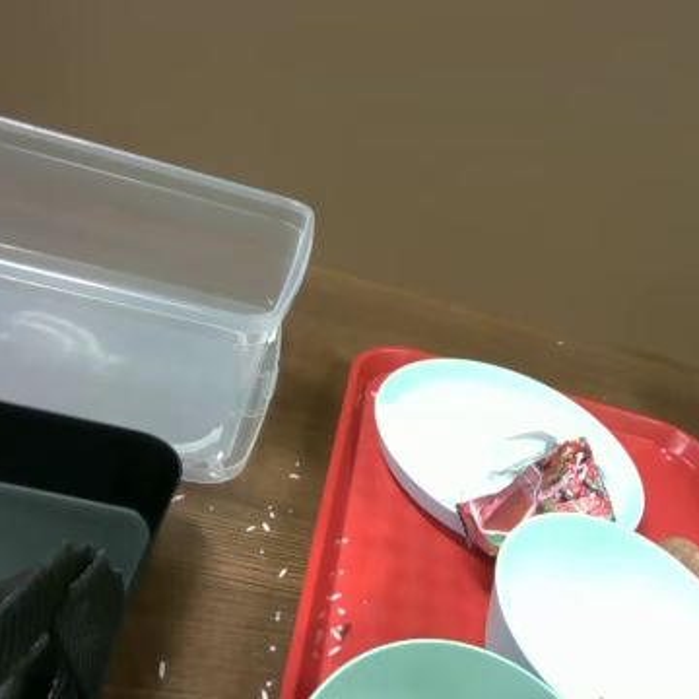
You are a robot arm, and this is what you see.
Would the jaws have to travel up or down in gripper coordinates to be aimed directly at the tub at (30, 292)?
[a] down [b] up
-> a
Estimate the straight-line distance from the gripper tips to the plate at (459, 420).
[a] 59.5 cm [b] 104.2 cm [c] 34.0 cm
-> c
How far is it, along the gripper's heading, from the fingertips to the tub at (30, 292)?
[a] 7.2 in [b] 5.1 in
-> a
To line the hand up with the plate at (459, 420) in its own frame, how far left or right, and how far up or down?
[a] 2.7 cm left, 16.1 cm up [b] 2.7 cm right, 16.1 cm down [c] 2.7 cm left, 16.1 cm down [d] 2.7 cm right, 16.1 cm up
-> b
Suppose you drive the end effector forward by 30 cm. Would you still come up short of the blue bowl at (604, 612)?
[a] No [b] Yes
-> a
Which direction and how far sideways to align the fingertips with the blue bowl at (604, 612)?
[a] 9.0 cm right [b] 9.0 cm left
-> a
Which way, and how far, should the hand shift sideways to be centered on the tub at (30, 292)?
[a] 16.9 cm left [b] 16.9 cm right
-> a
